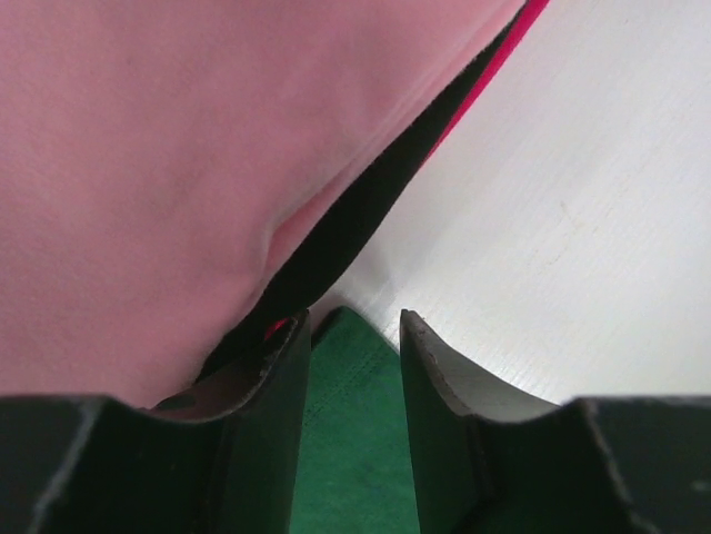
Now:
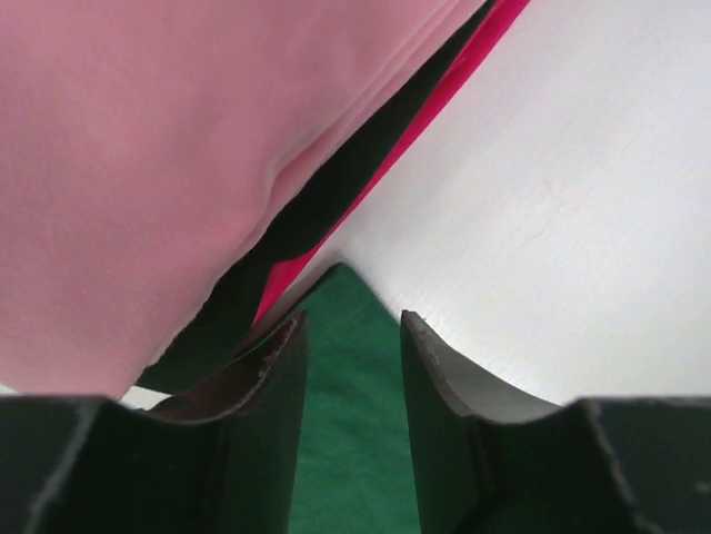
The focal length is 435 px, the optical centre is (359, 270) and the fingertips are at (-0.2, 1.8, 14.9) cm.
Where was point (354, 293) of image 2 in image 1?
[361, 338]
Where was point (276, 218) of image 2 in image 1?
[274, 278]
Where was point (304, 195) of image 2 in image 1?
[304, 246]
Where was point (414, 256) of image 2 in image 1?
[423, 293]
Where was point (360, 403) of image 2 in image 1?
[369, 453]
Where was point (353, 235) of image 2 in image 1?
[355, 277]
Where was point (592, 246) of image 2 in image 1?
[612, 264]
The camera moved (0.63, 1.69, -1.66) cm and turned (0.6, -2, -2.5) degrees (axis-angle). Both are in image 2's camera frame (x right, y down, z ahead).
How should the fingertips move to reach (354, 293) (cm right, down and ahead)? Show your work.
In image 1: (361, 338)
Lens distortion: small
With the camera's turn undone = (361, 338) rotated by (-0.6, 2, 2.5) degrees = (373, 343)
Shift in y = 343 − 293 = 50 px
Pixels from centre = 343 − 270 = 73 px
Depth = (focal length × move down − pixels from centre × move ahead) / shift = (435 × 1.69 − 73 × (-1.66)) / 50 = (735.15 − (-121.18)) / 50 = 856.33 / 50 = 17.1 cm
Right of the camera = (x − centre x) × depth / focal length = (354 − 359) × 17.1 / 435 = -0.2 cm
Down from the camera = (y − centre y) × depth / focal length = (293 − 270) × 17.1 / 435 = 0.9 cm
From the fingertips = (right, down, depth) − fingertips = (-0.2, 0.9, 17.1) − (-0.2, 1.8, 14.9) = (0.0, -0.9, 2.2) cm
Between the fingers? no
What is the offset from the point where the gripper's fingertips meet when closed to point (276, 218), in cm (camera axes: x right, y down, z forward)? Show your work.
In image 1: (274, 278)
Lens distortion: small
With the camera's turn undone = (274, 278) rotated by (-0.6, 2, 2.5) degrees = (289, 279)
Shift in y = 279 − 218 = 61 px
Pixels from centre = 279 − 270 = 9 px
Depth = (focal length × move down − pixels from centre × move ahead) / shift = (435 × 1.69 − 9 × (-1.66)) / 61 = (735.15 − (-14.94)) / 61 = 750.09 / 61 = 12.3 cm
Right of the camera = (x − centre x) × depth / focal length = (276 − 359) × 12.3 / 435 = -2.3 cm
Down from the camera = (y − centre y) × depth / focal length = (218 − 270) × 12.3 / 435 = -1.5 cm
From the fingertips = (right, down, depth) − fingertips = (-2.3, -1.5, 12.3) − (-0.2, 1.8, 14.9) = (-2.1, -3.3, -2.6) cm
Between the fingers? no
